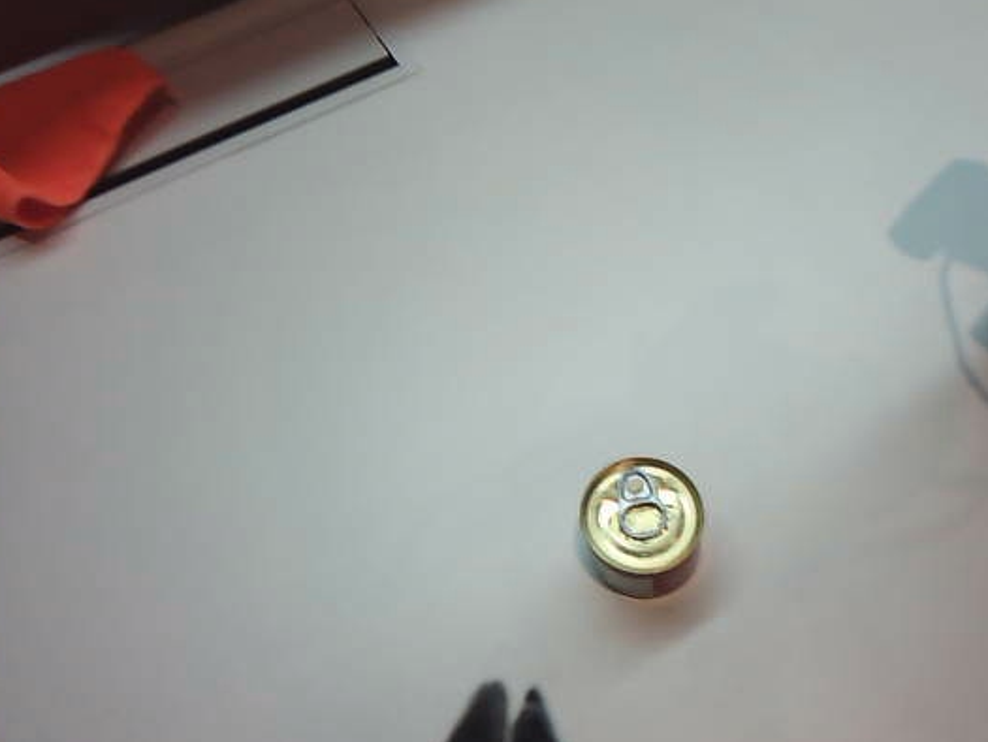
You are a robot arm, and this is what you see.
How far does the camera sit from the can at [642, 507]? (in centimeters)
The camera is separated from the can at [642, 507] by 34.2 centimeters.
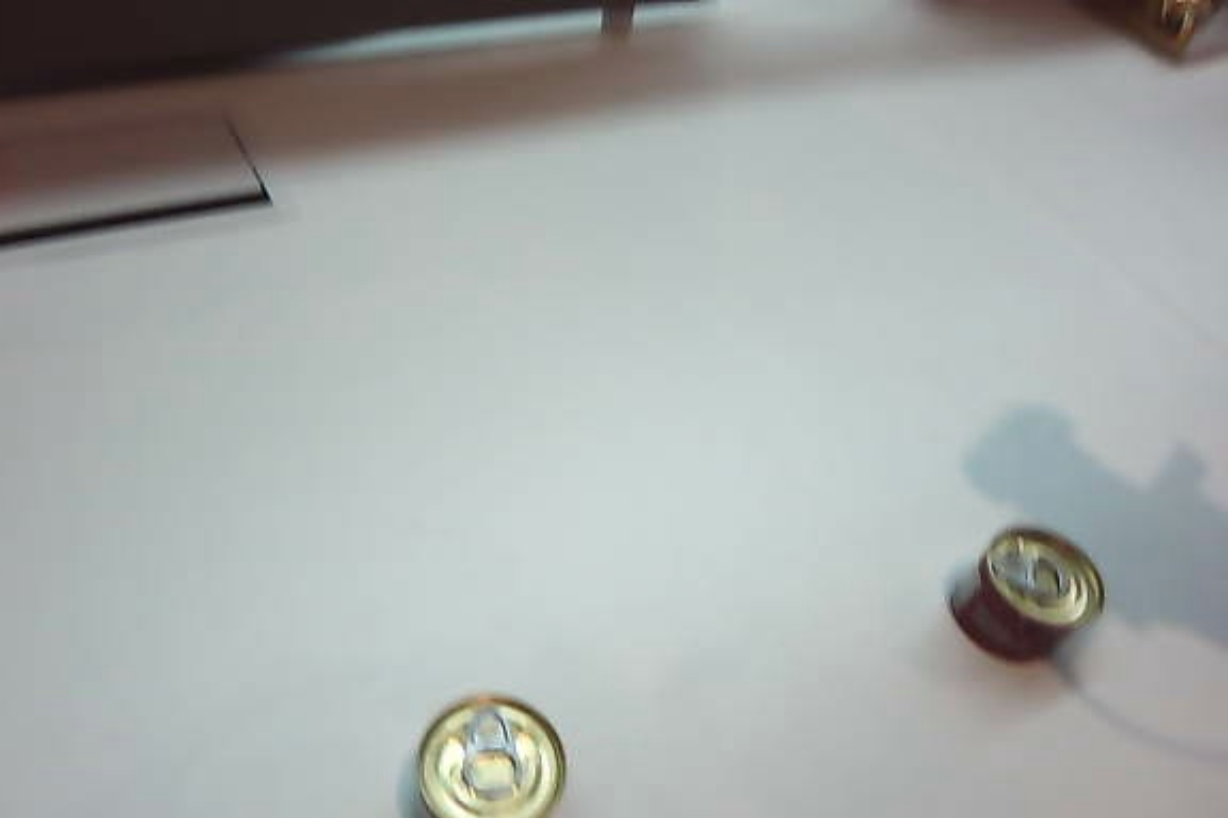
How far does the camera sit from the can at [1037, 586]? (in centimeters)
The camera is separated from the can at [1037, 586] by 43.4 centimeters.
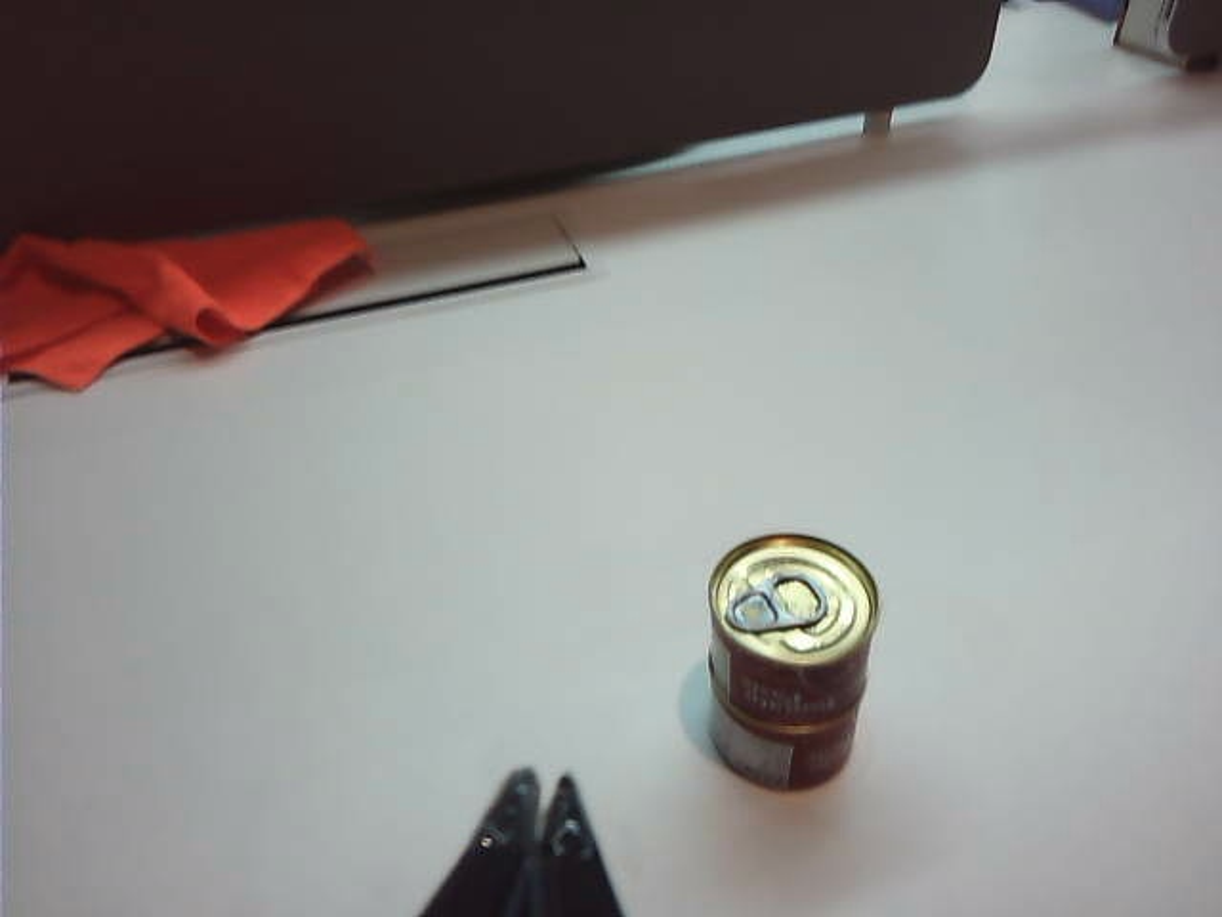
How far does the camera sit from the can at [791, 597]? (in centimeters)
The camera is separated from the can at [791, 597] by 28.2 centimeters.
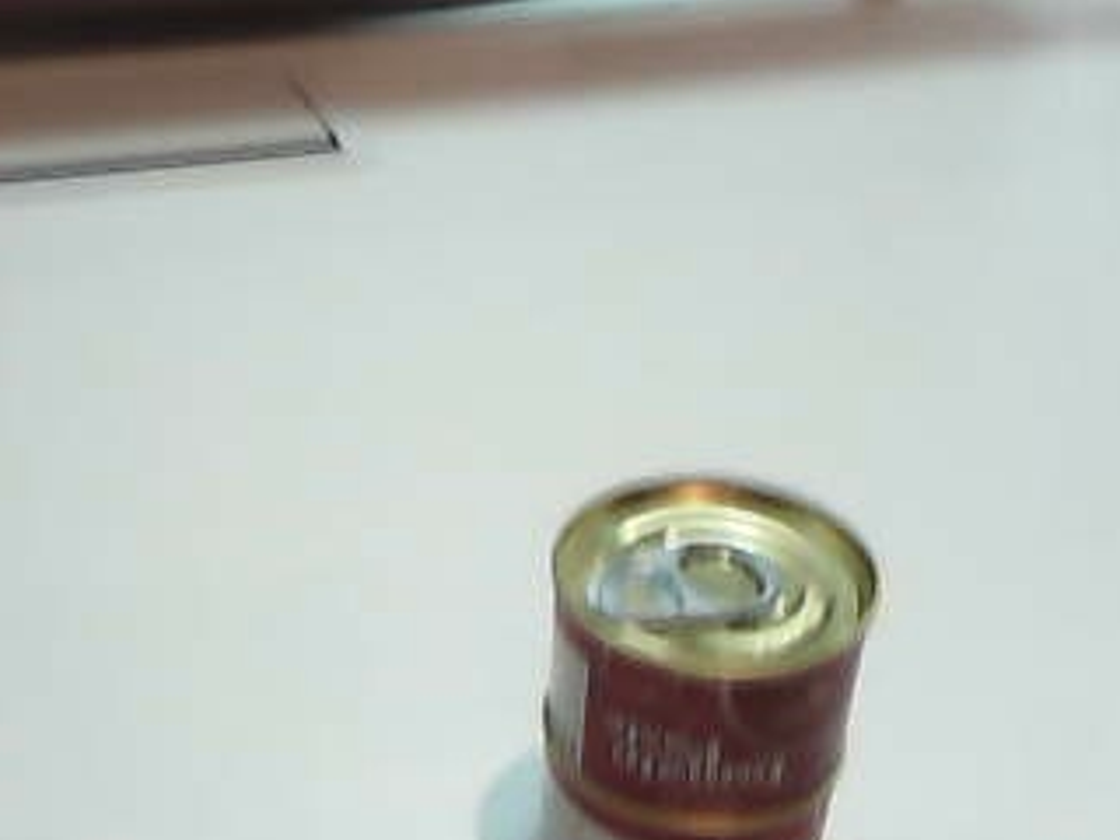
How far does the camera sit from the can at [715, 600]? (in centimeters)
The camera is separated from the can at [715, 600] by 26.0 centimeters.
